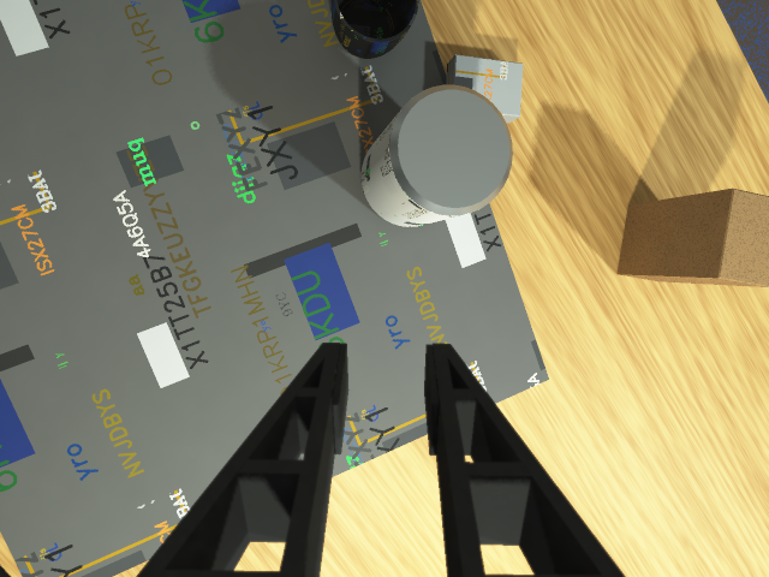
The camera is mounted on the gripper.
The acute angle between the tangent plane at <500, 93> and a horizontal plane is 0 degrees.
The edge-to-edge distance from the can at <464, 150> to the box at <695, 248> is 154 mm.
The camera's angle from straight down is 12 degrees.
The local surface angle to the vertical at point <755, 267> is 90 degrees.
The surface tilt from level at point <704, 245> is 90 degrees.
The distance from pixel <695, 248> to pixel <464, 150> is 189 mm.
